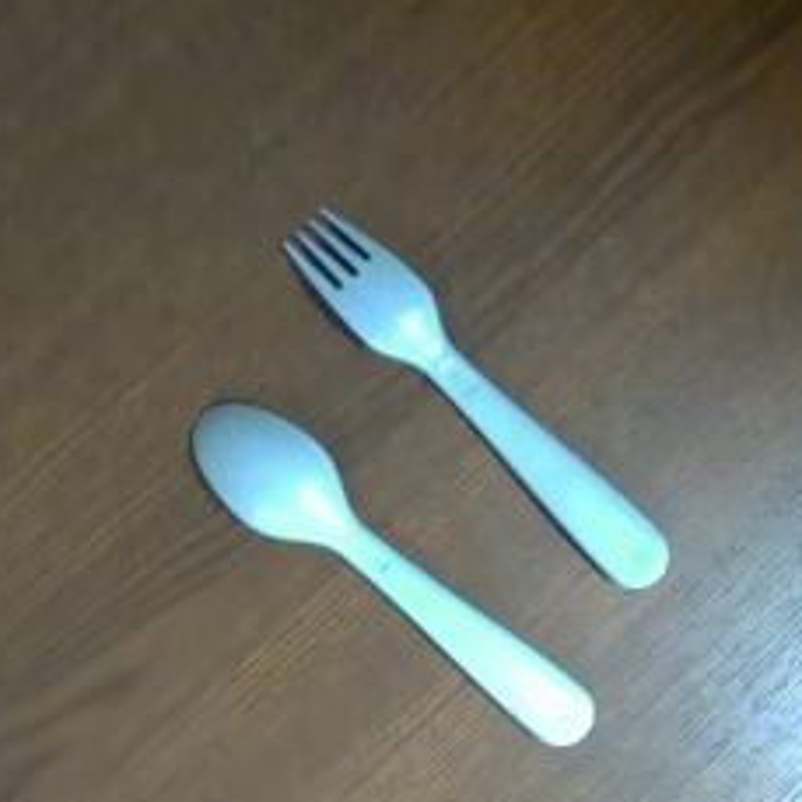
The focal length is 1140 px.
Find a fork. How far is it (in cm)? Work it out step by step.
Pixel: (358, 274)
Opposite edges: (304, 224), (656, 575)
Span in pixels = sqrt((656 - 304)^2 + (575 - 224)^2) = 497 px
True span: about 15.9 cm
Distance from the camera = focal length * true span / span in pixels = 1140 * 15.9 / 497 = 36.5 cm
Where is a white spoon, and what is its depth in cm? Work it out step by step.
Pixel: (264, 464)
Opposite edges: (201, 423), (594, 717)
Span in pixels = sqrt((594 - 201)^2 + (717 - 423)^2) = 491 px
True span: about 15.9 cm
Distance from the camera = focal length * true span / span in pixels = 1140 * 15.9 / 491 = 36.9 cm
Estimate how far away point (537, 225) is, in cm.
36.4
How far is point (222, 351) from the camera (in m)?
0.356
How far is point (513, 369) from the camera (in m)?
0.367
